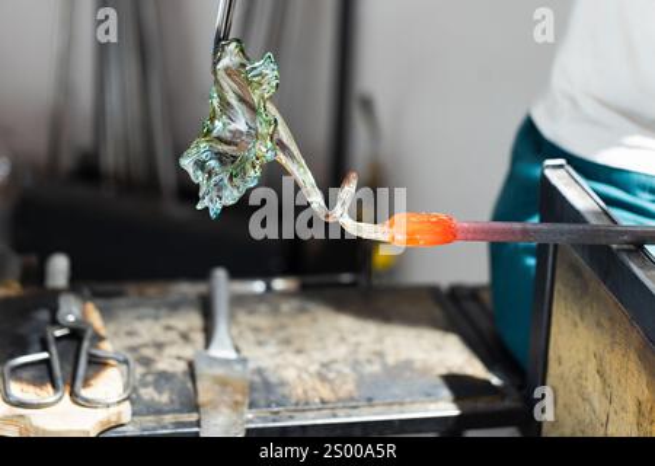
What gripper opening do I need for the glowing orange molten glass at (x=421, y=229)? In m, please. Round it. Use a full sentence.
The glowing orange molten glass at (x=421, y=229) is approximately 0.03 metres in width.
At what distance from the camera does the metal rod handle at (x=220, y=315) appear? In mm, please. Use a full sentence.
The metal rod handle at (x=220, y=315) has a depth from the camera of 2021 millimetres.
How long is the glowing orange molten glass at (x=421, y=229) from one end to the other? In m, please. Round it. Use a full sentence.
The longest visible dimension of the glowing orange molten glass at (x=421, y=229) is 0.07 metres.
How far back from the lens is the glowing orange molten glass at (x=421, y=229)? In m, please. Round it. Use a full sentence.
Seen from the camera, the glowing orange molten glass at (x=421, y=229) lies at a depth of 1.60 metres.
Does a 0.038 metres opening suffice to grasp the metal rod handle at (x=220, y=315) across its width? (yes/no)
yes
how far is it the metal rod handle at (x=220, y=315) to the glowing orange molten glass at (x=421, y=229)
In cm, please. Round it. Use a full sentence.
The 3D distance between the metal rod handle at (x=220, y=315) and the glowing orange molten glass at (x=421, y=229) comes to 49 centimetres.
